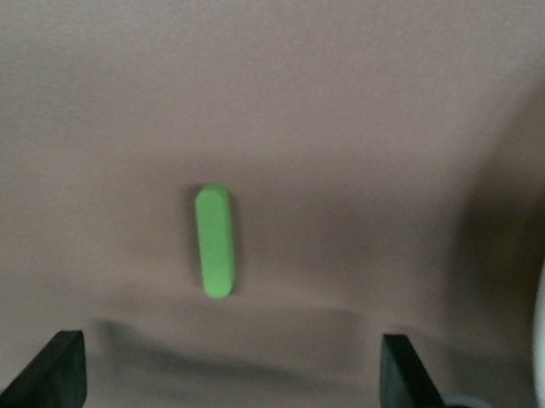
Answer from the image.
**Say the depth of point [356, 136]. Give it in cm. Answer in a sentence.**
Looking through the camera, point [356, 136] is about 14.6 centimetres away.

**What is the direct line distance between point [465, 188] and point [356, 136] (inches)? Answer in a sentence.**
From point [465, 188] to point [356, 136] it is 1.4 inches.

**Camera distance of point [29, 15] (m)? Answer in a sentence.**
The distance from the camera to point [29, 15] is 0.139 metres.

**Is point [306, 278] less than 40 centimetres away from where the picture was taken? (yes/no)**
Yes.

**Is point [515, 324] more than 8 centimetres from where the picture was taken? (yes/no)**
Yes.

